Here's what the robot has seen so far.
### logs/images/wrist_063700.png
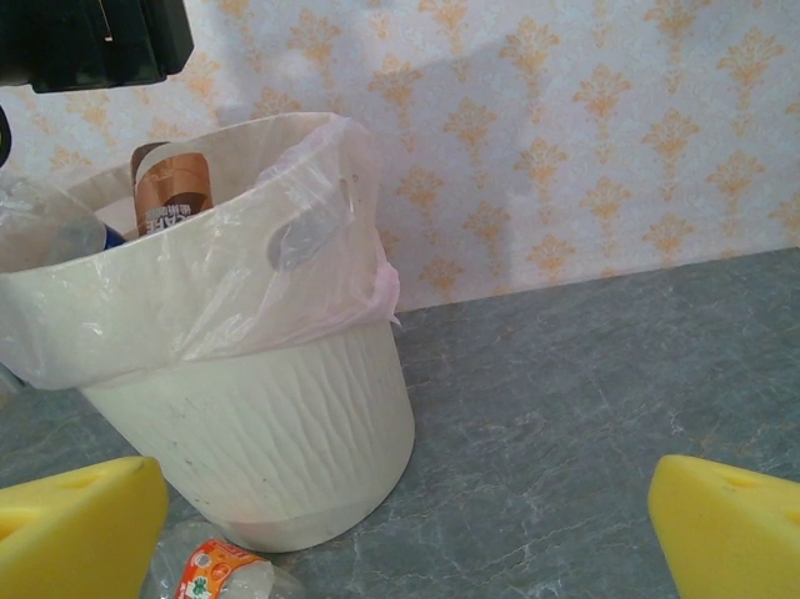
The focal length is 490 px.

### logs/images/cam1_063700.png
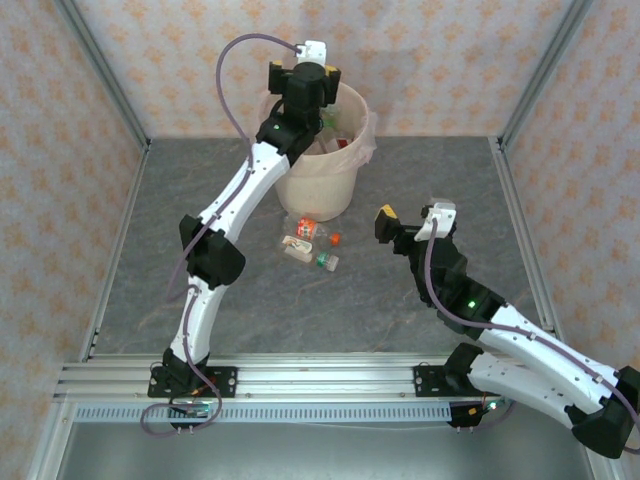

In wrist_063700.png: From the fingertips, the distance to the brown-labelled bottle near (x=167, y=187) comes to 34 centimetres.
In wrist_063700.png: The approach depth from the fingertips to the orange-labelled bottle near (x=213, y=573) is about 15 centimetres.
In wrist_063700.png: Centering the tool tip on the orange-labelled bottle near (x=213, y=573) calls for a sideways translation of 14 centimetres left.
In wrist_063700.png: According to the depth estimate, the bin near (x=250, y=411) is 30 centimetres from the camera.
